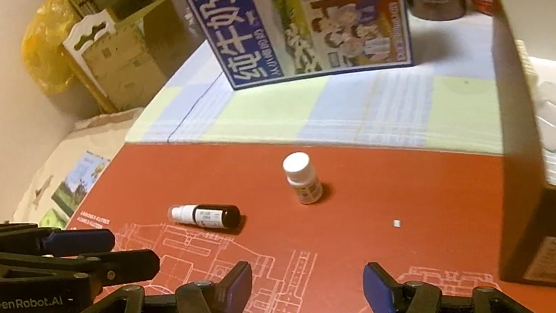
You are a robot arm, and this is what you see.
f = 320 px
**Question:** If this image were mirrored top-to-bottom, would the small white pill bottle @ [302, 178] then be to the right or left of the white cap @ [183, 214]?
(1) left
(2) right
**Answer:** (2)

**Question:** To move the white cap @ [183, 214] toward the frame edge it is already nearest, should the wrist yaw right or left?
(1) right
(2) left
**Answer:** (1)

